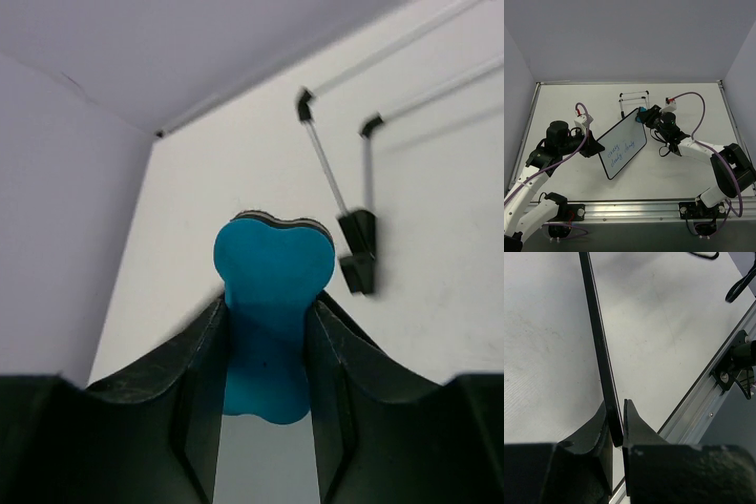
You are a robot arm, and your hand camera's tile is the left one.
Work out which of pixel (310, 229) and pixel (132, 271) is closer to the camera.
pixel (310, 229)
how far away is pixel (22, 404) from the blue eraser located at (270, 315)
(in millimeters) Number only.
107
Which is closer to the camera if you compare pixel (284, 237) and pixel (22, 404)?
pixel (22, 404)
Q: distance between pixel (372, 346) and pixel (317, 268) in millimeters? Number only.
43
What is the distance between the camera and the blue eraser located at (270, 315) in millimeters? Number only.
139
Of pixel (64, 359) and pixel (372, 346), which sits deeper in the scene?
pixel (64, 359)
